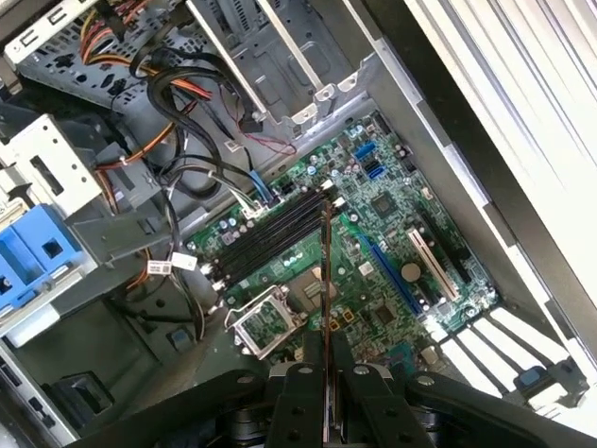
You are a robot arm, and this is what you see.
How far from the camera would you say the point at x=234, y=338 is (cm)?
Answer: The point at x=234, y=338 sits about 37.8 centimetres away.
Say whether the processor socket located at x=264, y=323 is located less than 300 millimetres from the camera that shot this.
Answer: no
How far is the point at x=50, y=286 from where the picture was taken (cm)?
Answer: About 24.9 centimetres from the camera.
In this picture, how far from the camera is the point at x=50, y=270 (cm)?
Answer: 24.0 centimetres or so.
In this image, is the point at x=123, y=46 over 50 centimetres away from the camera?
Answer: no
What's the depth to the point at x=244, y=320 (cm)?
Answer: Around 39.7 centimetres.
